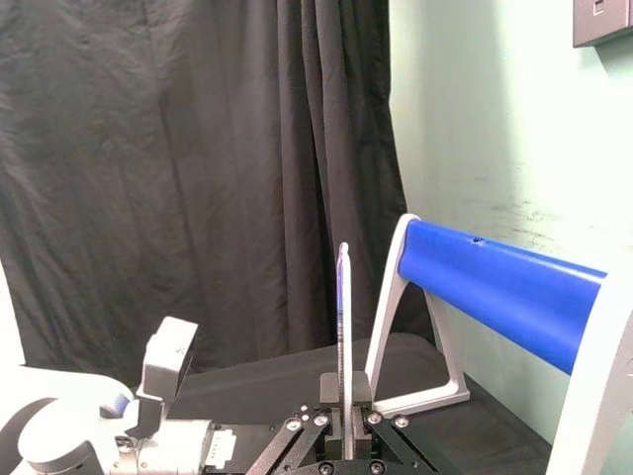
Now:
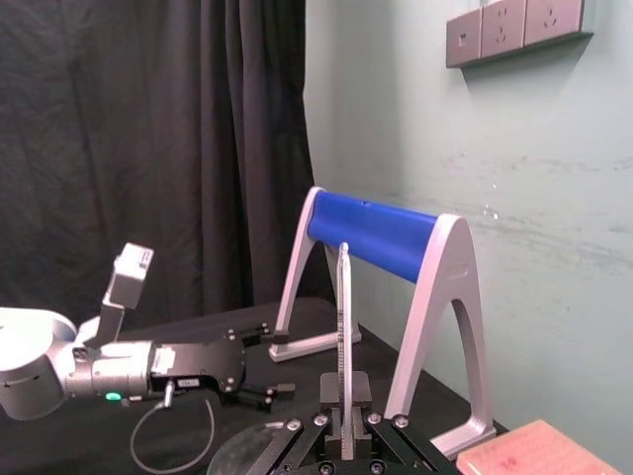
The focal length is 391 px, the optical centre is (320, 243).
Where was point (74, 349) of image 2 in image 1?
[117, 438]
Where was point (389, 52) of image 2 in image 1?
[490, 41]
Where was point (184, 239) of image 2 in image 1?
[268, 263]
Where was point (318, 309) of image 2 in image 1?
[415, 350]
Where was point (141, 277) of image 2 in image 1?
[177, 368]
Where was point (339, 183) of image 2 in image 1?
[434, 196]
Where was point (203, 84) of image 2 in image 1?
[282, 101]
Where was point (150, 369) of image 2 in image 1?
[205, 461]
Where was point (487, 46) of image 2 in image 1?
out of view
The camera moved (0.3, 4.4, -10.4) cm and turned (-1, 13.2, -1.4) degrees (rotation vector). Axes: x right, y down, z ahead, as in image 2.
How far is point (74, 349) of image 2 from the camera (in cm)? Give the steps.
Match in image 1: (117, 438)
Lens distortion: small
With the camera's turn undone = (117, 438) rotated by (1, -13.2, 1.4) degrees = (-19, 455)
Disparity in y = 455 − 349 = 106 px
Pixels from centre = 455 − 243 = 212 px
Depth = (focal length × move down − pixels from centre × move ahead) / disparity = (391 × 4.4 − 212 × (-10.4)) / 106 = (1720.4 − (-2204.8)) / 106 = 3925.2 / 106 = 37.0 cm
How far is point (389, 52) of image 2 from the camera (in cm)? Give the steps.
Match in image 1: (490, 41)
Lens distortion: small
With the camera's turn undone = (490, 41) rotated by (1, -13.2, 1.4) degrees = (397, 50)
Disparity in x = 397 − 389 = 8 px, too small to triangulate
Depth by eye ≈ 98.6 cm
